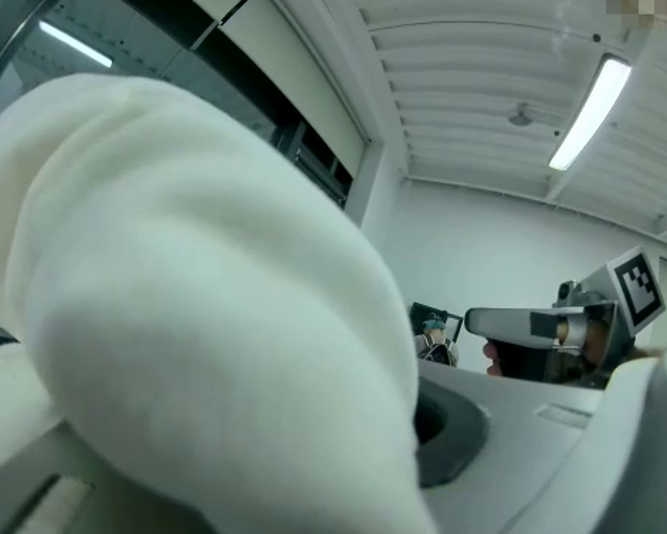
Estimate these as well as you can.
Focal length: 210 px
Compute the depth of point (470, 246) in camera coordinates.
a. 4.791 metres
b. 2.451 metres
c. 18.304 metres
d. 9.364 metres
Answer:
b.
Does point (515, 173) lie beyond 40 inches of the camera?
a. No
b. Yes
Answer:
b.
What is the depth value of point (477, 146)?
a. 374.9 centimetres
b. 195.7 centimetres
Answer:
b.
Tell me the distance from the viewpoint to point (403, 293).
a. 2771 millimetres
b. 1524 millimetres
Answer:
a.
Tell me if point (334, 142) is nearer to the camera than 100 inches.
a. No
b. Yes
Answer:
b.
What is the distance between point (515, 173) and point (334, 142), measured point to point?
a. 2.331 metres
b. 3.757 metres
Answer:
a.
